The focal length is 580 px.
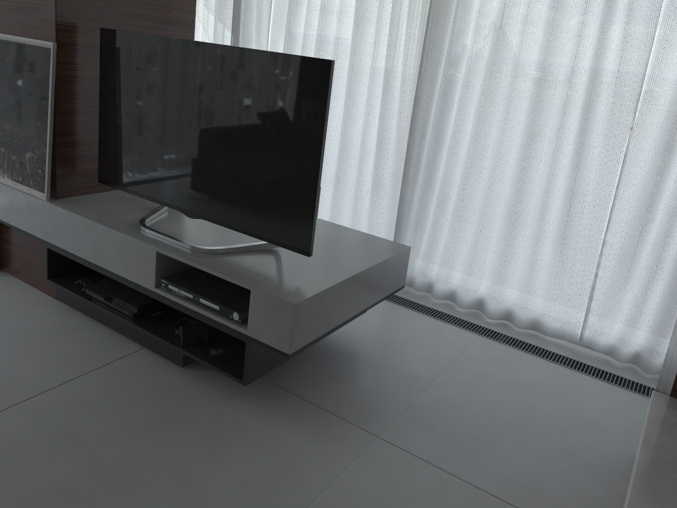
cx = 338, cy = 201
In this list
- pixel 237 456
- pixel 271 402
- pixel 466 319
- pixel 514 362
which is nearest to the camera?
pixel 237 456

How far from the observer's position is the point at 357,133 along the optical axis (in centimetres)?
354

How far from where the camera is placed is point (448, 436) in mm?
2159

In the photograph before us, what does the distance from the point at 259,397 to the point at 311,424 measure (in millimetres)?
246

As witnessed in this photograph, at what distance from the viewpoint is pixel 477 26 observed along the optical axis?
2980mm

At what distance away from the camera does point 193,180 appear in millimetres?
2393

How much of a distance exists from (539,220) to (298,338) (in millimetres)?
1547

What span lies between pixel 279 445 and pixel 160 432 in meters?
0.41

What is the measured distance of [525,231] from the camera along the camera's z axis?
3.04m

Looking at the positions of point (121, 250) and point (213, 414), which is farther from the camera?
point (121, 250)

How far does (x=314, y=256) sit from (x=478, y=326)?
119 centimetres

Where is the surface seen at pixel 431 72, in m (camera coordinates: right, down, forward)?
(0.50, -0.70, 3.17)

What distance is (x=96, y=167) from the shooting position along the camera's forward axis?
9.27ft

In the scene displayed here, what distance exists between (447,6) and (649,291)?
1732 mm

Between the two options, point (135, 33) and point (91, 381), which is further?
point (135, 33)

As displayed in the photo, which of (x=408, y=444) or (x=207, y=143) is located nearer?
(x=408, y=444)

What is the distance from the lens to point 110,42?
8.33ft

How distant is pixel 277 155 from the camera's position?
2.13 meters

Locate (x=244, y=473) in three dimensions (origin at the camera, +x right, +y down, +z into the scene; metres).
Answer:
(-0.30, 0.86, 1.85)

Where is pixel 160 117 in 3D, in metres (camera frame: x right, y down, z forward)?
(-0.74, -0.35, 2.44)

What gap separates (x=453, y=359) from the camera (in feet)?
8.93

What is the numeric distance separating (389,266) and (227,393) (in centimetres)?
83

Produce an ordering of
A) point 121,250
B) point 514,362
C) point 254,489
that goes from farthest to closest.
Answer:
point 514,362 → point 121,250 → point 254,489
